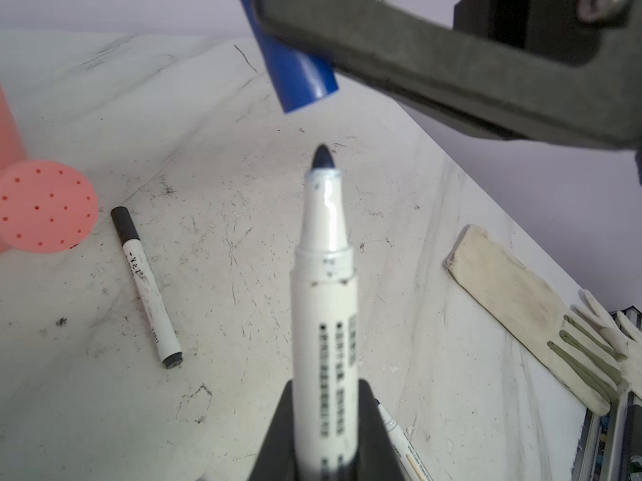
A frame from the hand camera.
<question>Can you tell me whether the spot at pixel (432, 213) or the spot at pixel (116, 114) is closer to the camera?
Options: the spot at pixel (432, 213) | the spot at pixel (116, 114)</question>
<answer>the spot at pixel (116, 114)</answer>
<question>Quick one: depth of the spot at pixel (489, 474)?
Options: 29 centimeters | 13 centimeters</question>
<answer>29 centimeters</answer>
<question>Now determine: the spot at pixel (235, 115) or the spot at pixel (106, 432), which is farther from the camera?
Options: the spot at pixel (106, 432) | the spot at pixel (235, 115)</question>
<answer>the spot at pixel (235, 115)</answer>
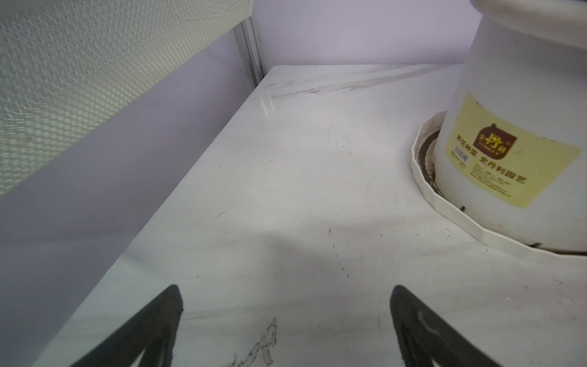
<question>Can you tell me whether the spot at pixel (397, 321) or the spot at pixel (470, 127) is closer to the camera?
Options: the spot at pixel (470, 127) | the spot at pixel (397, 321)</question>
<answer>the spot at pixel (397, 321)</answer>
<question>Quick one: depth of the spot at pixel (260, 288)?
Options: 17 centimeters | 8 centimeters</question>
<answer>17 centimeters</answer>
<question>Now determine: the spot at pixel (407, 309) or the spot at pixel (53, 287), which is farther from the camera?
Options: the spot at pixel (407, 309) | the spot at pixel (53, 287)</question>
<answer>the spot at pixel (53, 287)</answer>
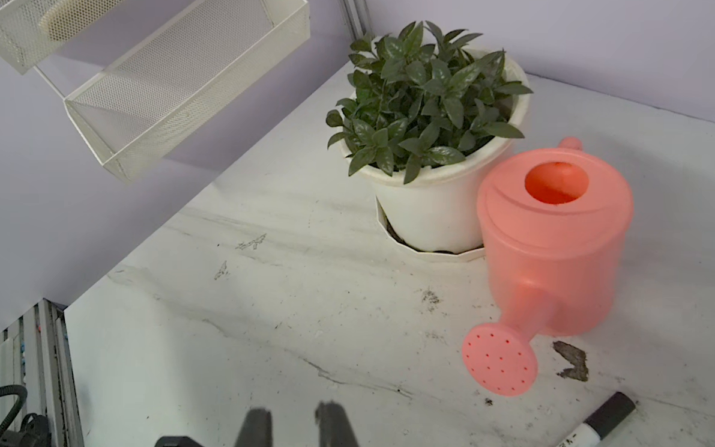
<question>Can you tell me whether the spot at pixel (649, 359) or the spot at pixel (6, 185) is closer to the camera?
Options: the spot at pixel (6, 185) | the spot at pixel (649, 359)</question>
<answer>the spot at pixel (649, 359)</answer>
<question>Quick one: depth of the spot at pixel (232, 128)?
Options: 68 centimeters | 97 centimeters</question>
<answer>68 centimeters</answer>
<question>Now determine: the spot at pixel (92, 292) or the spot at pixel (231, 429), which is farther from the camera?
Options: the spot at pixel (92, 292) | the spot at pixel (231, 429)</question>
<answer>the spot at pixel (92, 292)</answer>
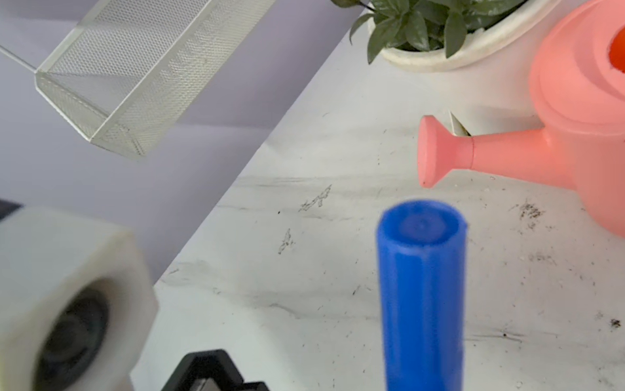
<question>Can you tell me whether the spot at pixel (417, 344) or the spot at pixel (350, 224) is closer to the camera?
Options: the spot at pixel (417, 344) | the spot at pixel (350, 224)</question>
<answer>the spot at pixel (417, 344)</answer>
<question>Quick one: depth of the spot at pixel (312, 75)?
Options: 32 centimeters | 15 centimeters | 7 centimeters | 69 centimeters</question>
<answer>69 centimeters</answer>
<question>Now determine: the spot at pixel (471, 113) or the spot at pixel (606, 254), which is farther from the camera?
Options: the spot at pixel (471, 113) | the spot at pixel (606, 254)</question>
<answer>the spot at pixel (471, 113)</answer>
